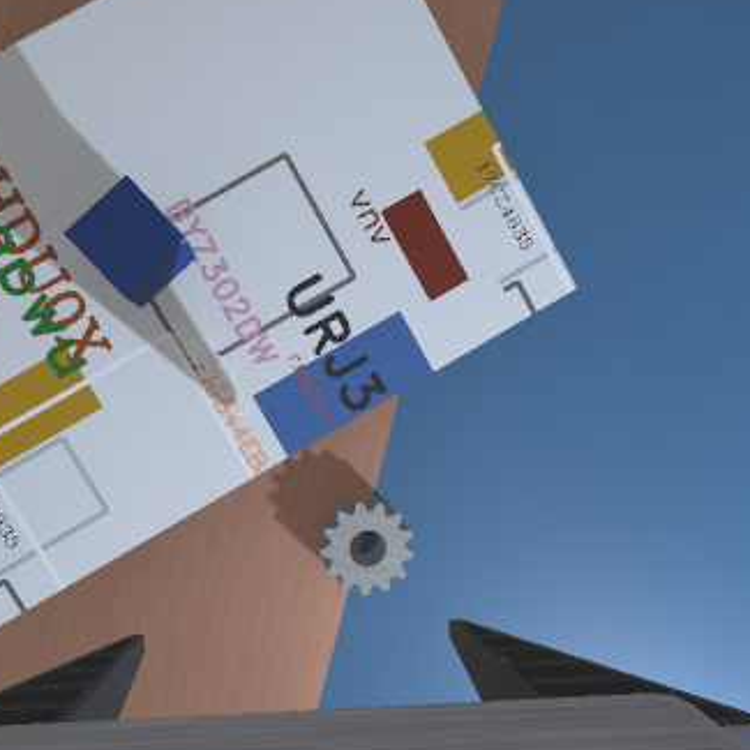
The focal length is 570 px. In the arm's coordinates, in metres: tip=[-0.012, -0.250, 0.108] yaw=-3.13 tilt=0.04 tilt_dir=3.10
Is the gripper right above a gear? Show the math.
Gear: at (368, 561)
Spot straight below the gripper: (287, 560)
Gap right in the image ~ 0.027 m
Gap up in the image ~ 0.002 m
Image right, in the arm's axes = (cos(yaw), sin(yaw)) = (cos(-3.13), sin(-3.13)) = (-1.000, -0.012)
Image up, in the arm's axes = (-sin(yaw), cos(yaw)) = (0.012, -1.000)
Move = gap right * image right + gap up * image up = 0.027 * (-1.000, -0.012) + 0.002 * (0.012, -1.000) = (-0.027, -0.002) m
Target = tip + move = (-0.012, -0.250) + (-0.027, -0.002) = (-0.039, -0.252) m
Distance to move = sqrt((-0.027)**2 + (-0.002)**2) = 0.027 m
Lined up (within 0.02 m)? 0.027 >= 0.02, so no
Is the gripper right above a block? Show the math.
Block: at (132, 243)
Spot straight below the gripper: (287, 560)
Gap right in the image ~ -0.038 m
Gap up in the image ~ 0.098 m
Image right, in the arm's axes = (cos(yaw), sin(yaw)) = (cos(-3.13), sin(-3.13)) = (-1.000, -0.012)
Image up, in the arm's axes = (-sin(yaw), cos(yaw)) = (0.012, -1.000)
Move = gap right * image right + gap up * image up = -0.038 * (-1.000, -0.012) + 0.098 * (0.012, -1.000) = (0.039, -0.098) m
Target = tip + move = (-0.012, -0.250) + (0.039, -0.098) = (0.027, -0.348) m
Distance to move = sqrt(0.039**2 + (-0.098)**2) = 0.105 m
Lined up (within 0.02 m)? 0.105 >= 0.02, so no
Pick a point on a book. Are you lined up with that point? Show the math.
Book: at (273, 190)
Spot straight below the gripper: (287, 560)
Gap right in the image ~ -0.001 m
Gap up in the image ~ 0.119 m
Image right, in the arm's axes = (cos(yaw), sin(yaw)) = (cos(-3.13), sin(-3.13)) = (-1.000, -0.012)
Image up, in the arm's axes = (-sin(yaw), cos(yaw)) = (0.012, -1.000)
Move = gap right * image right + gap up * image up = -0.001 * (-1.000, -0.012) + 0.119 * (0.012, -1.000) = (0.002, -0.119) m
Target = tip + move = (-0.012, -0.250) + (0.002, -0.119) = (-0.010, -0.369) m
Distance to move = sqrt(0.002**2 + (-0.119)**2) = 0.119 m
Lined up (within 0.02 m)? 0.119 >= 0.02, so no
